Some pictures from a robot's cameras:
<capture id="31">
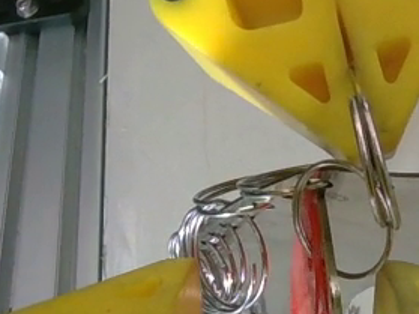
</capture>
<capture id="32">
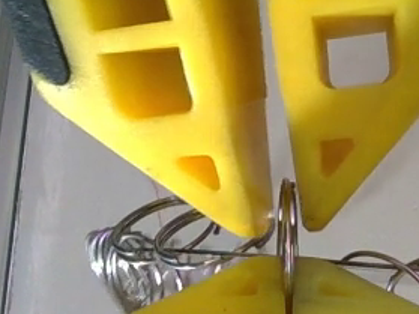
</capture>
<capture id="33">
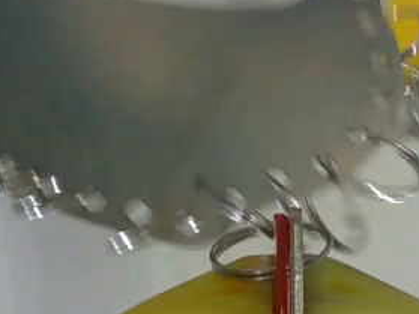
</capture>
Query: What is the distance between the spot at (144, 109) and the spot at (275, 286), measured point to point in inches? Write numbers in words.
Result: four inches
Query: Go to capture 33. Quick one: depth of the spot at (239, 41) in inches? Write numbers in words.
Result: six inches
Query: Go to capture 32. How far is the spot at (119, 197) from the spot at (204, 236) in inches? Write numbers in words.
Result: two inches
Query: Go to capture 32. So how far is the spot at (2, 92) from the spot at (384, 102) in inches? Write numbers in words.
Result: eleven inches
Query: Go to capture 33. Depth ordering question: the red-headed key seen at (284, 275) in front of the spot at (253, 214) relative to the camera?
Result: yes
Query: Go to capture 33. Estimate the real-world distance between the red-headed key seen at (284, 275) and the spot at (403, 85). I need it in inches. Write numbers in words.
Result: four inches
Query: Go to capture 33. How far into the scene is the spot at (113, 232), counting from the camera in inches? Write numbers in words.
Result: seven inches
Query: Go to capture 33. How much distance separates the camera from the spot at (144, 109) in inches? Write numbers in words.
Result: six inches
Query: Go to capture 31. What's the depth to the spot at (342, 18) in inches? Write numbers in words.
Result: three inches
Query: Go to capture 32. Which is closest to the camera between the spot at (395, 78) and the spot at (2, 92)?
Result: the spot at (395, 78)
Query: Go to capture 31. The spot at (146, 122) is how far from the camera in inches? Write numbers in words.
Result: thirteen inches
